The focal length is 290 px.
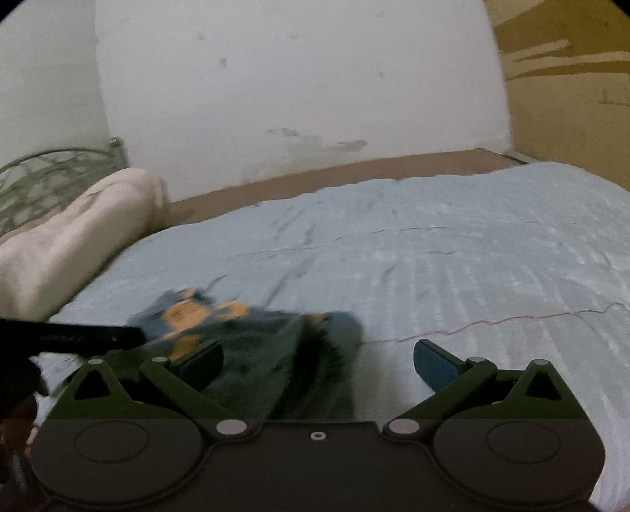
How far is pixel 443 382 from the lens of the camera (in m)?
0.10

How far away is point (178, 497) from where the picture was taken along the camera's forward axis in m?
0.03

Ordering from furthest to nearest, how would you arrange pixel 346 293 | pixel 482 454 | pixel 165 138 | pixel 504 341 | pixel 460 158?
pixel 165 138 > pixel 460 158 > pixel 346 293 > pixel 504 341 > pixel 482 454

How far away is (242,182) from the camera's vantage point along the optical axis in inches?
60.41

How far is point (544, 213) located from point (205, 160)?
1.62 meters

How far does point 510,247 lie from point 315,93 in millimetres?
1278

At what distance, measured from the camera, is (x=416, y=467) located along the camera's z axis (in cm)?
4.3

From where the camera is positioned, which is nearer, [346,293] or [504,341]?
[504,341]

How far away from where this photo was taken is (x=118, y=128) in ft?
4.82

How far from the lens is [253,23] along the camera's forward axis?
1.06 metres

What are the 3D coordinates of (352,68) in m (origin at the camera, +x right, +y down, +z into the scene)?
(0.155, -0.944, 1.133)

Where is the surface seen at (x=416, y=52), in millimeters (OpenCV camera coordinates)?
(449, -1006, 1027)

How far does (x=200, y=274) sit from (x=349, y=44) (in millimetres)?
1289

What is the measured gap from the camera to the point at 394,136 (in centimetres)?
126.4

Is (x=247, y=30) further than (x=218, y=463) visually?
Yes

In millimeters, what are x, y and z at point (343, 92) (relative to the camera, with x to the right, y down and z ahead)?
(112, -839, 1202)

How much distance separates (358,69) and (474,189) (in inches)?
41.12

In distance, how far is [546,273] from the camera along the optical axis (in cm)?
21.9

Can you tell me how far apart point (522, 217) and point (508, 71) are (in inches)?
45.18

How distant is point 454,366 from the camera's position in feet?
0.31

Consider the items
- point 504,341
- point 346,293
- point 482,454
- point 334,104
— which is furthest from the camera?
point 334,104

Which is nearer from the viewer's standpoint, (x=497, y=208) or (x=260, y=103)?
(x=497, y=208)

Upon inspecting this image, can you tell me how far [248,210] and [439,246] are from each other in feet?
1.63
